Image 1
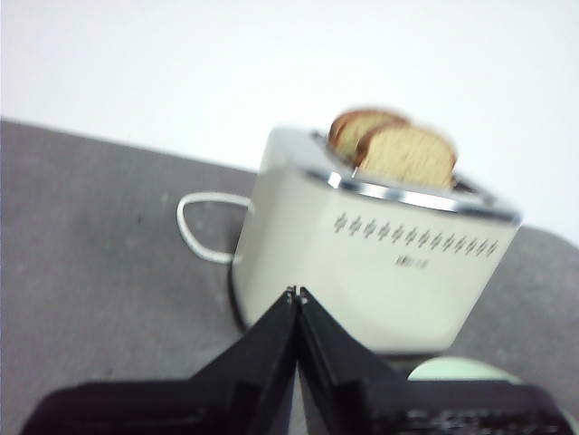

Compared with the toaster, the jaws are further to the left in the image.
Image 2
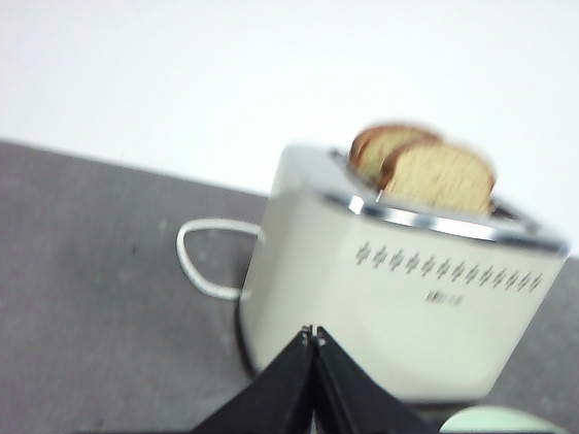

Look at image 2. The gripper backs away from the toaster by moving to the left.
